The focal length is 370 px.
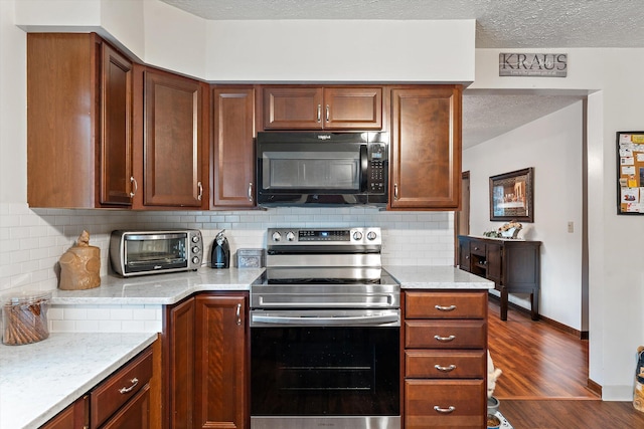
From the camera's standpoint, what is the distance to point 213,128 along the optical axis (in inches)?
89.4

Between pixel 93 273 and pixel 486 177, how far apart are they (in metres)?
5.72

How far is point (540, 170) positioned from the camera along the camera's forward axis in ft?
15.0

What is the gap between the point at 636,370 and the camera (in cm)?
252

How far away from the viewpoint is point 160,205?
81.1 inches

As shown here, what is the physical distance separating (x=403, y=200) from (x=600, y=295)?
1.66m

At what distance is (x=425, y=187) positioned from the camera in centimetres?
227

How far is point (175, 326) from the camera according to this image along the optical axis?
5.62ft

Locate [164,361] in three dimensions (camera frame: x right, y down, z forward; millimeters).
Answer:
(-711, 663, 1666)

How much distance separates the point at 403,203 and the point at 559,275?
9.86 feet

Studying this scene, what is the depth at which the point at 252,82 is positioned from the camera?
225 cm

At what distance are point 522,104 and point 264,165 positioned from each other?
320 centimetres

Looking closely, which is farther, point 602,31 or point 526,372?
point 526,372

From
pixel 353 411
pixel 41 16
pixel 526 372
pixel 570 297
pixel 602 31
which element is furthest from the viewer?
pixel 570 297

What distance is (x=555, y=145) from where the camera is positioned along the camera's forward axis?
4.27 metres

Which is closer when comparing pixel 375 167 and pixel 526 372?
pixel 375 167

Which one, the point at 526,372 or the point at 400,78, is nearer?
the point at 400,78

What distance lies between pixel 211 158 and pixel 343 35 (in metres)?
1.09

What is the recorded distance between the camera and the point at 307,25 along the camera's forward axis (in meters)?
2.23

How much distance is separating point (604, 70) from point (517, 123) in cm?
228

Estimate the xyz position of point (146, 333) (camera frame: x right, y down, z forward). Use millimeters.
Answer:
(-775, 524, 1629)

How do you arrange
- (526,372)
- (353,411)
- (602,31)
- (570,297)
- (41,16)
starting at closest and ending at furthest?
(41,16) → (353,411) → (602,31) → (526,372) → (570,297)

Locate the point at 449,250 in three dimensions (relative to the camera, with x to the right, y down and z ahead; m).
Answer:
(0.90, 0.26, 2.62)
